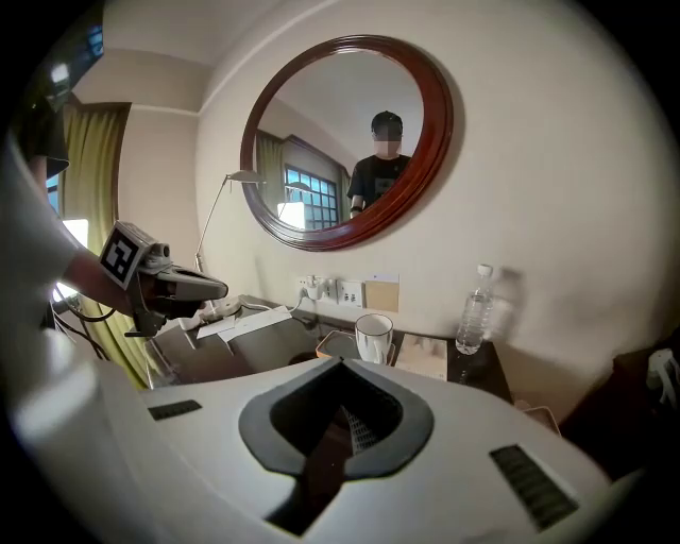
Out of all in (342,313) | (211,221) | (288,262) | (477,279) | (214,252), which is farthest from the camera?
(214,252)

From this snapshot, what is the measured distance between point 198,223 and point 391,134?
1393 mm

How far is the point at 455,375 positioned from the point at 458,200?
0.394 meters

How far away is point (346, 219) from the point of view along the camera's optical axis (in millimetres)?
431

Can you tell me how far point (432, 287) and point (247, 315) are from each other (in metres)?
0.681

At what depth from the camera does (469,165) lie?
26.8 centimetres

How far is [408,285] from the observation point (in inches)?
16.52

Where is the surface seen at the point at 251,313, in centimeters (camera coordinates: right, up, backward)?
(-38.6, -16.0, -60.9)

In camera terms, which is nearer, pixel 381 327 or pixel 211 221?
pixel 381 327

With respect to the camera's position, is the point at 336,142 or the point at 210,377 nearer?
the point at 210,377

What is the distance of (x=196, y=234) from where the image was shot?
94.9 centimetres

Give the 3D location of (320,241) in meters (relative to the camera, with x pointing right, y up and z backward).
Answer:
(-0.071, 0.104, -0.481)

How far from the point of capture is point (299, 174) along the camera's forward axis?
472 millimetres

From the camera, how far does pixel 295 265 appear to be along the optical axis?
58.9cm

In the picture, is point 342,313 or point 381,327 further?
point 342,313

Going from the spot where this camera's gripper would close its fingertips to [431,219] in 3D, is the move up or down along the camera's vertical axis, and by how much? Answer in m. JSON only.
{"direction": "up", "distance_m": 0.189}

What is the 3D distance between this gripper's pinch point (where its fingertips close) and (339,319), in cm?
46.1

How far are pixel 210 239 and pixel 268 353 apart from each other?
3.232ft

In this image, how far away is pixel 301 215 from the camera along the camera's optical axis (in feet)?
1.663

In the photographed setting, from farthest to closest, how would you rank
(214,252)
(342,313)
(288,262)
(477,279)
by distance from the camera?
(214,252)
(288,262)
(342,313)
(477,279)

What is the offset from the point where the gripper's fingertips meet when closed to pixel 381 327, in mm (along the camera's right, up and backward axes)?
(93, -64, -238)

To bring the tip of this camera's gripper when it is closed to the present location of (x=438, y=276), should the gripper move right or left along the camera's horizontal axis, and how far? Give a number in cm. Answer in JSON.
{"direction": "right", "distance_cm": 25.0}

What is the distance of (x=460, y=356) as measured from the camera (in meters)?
0.318

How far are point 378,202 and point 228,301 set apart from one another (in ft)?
2.465

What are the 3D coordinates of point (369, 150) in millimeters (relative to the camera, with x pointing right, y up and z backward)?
(67, 326, -351)

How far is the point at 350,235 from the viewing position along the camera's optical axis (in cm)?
43.1

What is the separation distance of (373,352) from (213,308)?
714mm
